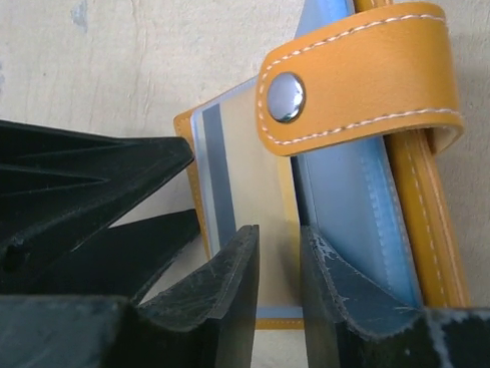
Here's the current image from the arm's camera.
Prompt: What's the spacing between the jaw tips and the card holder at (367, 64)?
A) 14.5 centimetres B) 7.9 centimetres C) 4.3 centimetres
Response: B

